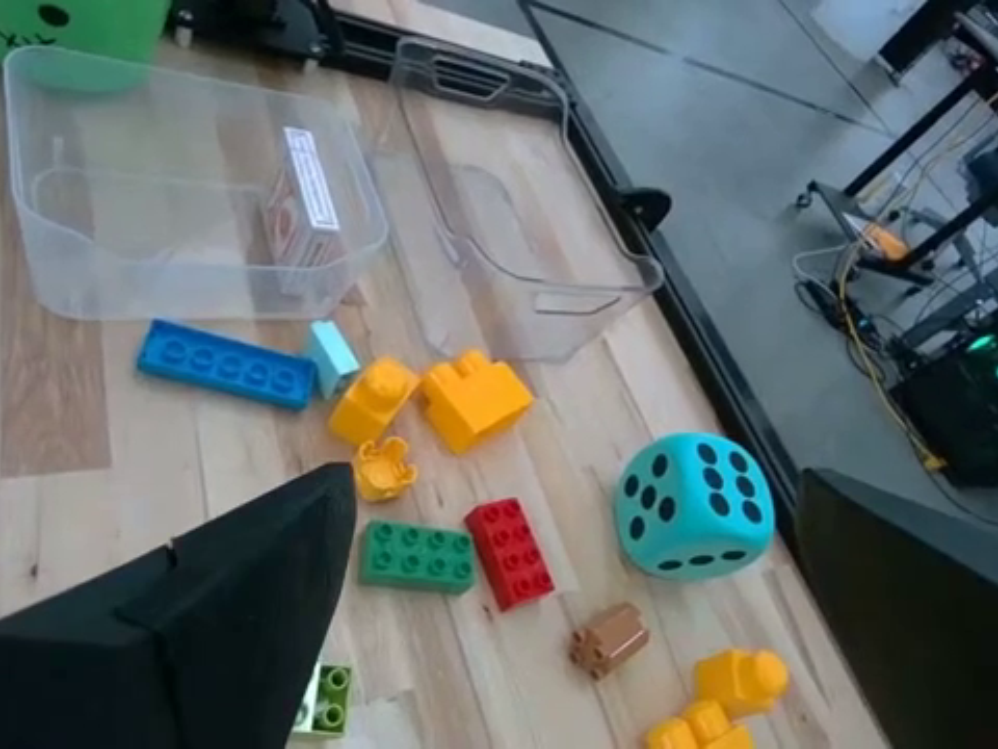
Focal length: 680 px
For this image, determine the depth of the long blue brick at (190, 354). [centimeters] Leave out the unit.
39.8
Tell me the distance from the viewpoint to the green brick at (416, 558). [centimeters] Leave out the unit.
38.4
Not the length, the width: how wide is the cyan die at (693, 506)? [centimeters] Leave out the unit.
10.8
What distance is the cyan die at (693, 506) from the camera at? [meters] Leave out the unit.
0.440
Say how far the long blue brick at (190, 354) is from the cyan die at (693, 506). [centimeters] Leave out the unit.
32.6
